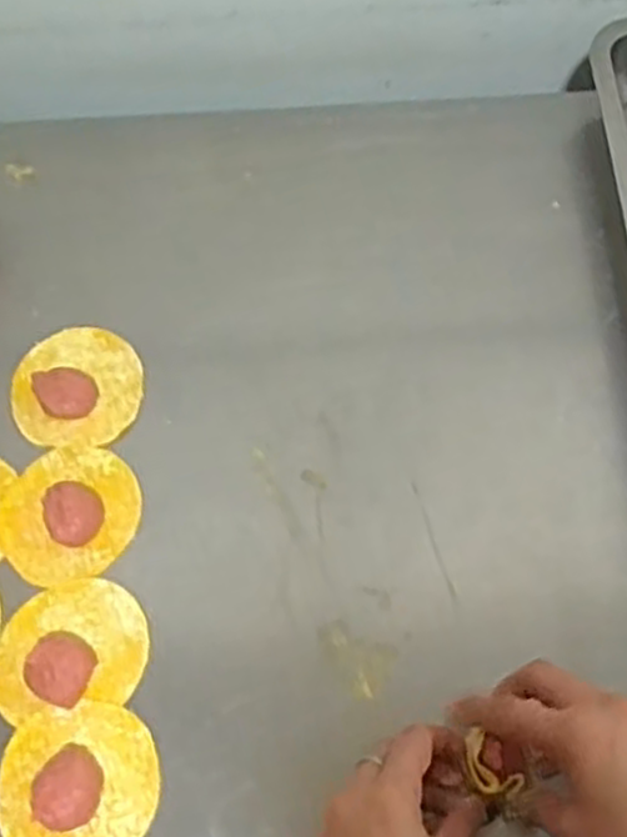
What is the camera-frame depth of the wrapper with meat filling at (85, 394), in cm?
56.9
